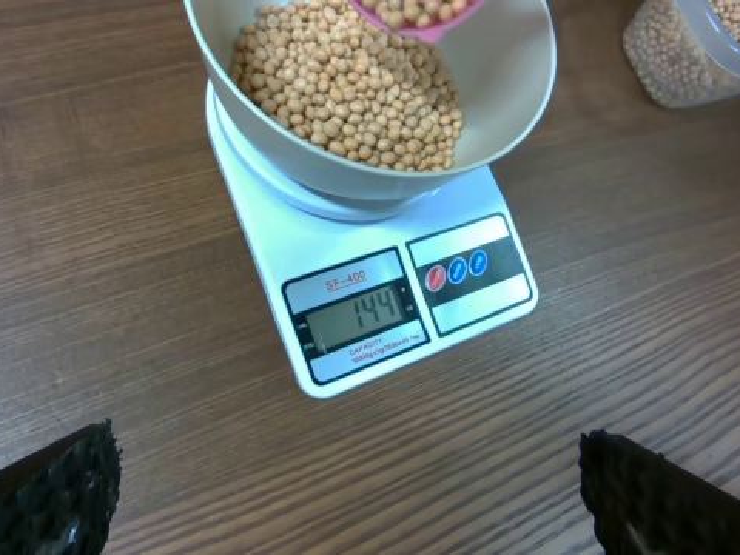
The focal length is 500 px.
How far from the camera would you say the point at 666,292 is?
34.5 centimetres

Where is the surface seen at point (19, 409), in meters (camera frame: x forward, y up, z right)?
(0.224, -0.060, -0.161)

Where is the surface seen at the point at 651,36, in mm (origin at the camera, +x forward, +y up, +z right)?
(367, 177, 206)

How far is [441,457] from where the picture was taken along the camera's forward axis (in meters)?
0.272

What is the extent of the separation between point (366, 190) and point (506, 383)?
153mm

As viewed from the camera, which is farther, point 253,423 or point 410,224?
point 410,224

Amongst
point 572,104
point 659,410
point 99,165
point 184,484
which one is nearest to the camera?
point 184,484

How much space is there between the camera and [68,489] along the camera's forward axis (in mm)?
79

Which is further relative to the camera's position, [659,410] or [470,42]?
[659,410]

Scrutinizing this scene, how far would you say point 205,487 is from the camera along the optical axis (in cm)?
23.7

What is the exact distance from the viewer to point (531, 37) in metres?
0.245

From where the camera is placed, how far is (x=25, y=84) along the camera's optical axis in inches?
10.45

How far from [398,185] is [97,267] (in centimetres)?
16.0

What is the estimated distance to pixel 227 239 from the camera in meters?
0.272

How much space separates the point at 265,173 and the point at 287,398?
0.378 ft

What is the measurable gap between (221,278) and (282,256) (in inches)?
1.50

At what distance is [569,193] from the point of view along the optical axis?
1.134 feet
